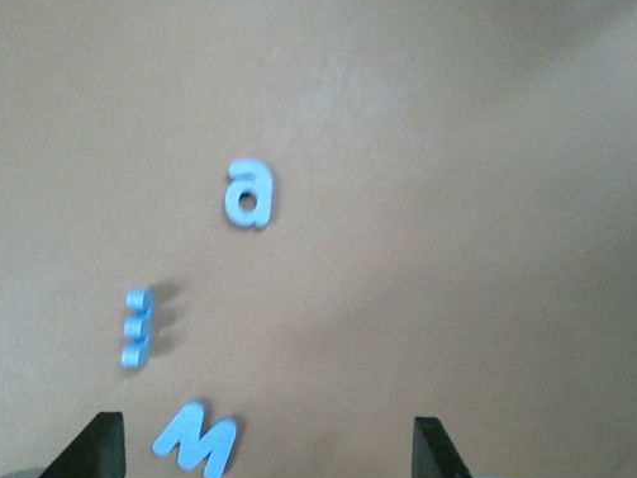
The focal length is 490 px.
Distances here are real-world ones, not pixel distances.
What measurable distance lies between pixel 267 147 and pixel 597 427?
24.2cm

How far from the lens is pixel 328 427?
260mm

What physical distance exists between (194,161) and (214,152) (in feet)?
0.038

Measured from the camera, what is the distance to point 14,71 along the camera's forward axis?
0.250m

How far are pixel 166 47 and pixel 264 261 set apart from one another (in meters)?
0.125

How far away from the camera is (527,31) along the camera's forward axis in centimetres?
28.5

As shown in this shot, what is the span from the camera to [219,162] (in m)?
0.260

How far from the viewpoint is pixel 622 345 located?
28.2 cm

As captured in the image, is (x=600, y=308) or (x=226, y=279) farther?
(x=600, y=308)

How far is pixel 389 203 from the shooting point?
270 millimetres

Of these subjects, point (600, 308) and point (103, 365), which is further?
point (600, 308)

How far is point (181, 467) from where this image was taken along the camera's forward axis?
0.815 ft

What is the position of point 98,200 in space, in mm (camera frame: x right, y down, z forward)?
(-115, -20, 252)

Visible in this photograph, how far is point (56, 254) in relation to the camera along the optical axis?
0.812 ft

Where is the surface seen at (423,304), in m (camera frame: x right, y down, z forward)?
(0.057, 0.036, 0.270)

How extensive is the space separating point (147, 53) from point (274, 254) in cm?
12.5

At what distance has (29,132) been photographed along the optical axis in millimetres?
249

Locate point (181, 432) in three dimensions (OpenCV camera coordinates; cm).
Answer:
(-7.0, 9.8, 24.3)

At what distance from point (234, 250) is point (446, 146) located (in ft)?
0.424

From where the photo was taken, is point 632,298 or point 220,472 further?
point 632,298

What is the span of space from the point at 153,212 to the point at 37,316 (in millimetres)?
80
